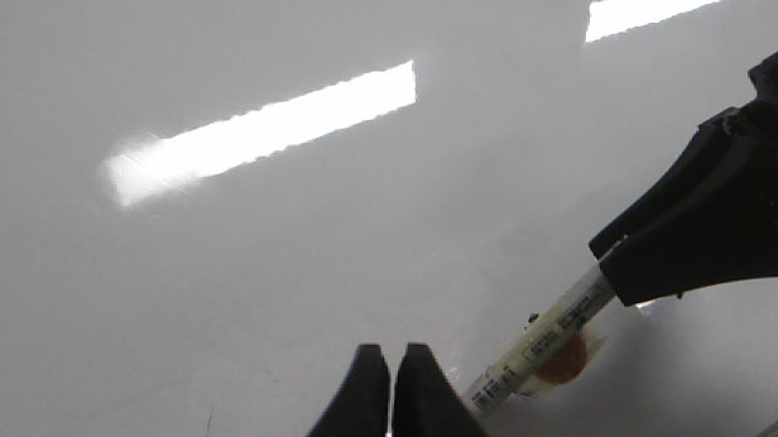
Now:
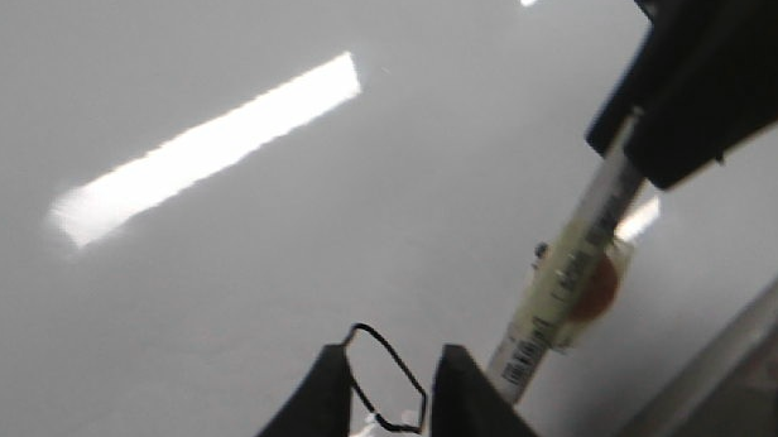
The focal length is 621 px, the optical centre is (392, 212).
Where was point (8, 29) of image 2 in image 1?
[142, 7]
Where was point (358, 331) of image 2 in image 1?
hidden
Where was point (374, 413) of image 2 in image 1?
hidden
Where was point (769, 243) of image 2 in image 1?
out of view
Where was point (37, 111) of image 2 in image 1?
[157, 88]
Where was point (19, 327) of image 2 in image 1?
[112, 286]
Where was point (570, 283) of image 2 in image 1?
moved
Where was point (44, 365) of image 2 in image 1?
[129, 326]
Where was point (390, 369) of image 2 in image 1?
hidden
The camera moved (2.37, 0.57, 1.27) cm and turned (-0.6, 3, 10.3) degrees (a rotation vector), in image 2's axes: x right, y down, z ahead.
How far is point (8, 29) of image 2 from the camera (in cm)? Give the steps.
Match in image 1: (142, 7)
Lens distortion: small
Without the rotation = (142, 7) rotated by (0.6, -3, -10.3) degrees = (68, 47)
Shift in x = 68 − 8 = 60 px
Pixels from centre = 68 − 392 = -324 px
Depth = (focal length × move right − pixels from centre × move ahead) / shift = (621 × 2.37 − (-324) × 1.27) / 60 = (1471.77 − (-411.48)) / 60 = 1883.25 / 60 = 31.4 cm
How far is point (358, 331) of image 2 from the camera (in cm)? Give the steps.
Match in image 1: hidden, so can't triangulate
Depth ≈ 29.9 cm
